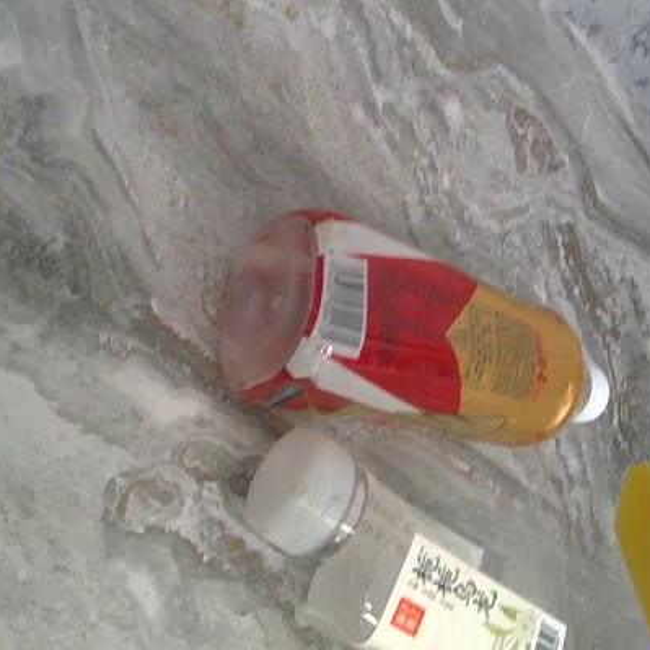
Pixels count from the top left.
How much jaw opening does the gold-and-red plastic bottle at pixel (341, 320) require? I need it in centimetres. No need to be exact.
6 cm
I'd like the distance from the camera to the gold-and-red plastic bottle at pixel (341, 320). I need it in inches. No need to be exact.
8 in
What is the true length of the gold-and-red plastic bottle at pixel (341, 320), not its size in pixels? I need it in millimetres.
146 mm
